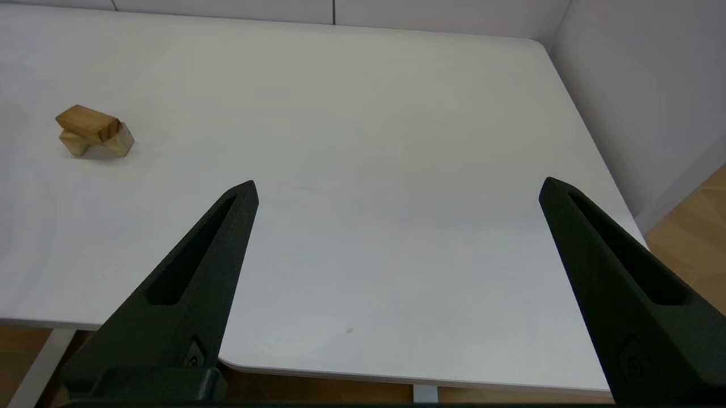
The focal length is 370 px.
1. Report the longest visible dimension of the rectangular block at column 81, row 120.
6.4 centimeters
